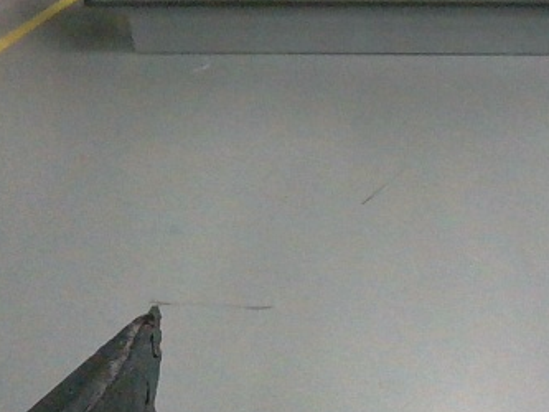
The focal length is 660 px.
Prompt: Which is nearer in depth, the point at (126, 363) or the point at (287, 305)?
Response: point at (126, 363)

Prompt: How far is it from the point at (376, 389) over to the point at (287, 305) (cm)?
Response: 20.0

Prompt: what is distance of the point at (384, 208) to the camera
In cm, please.
Response: 116.5

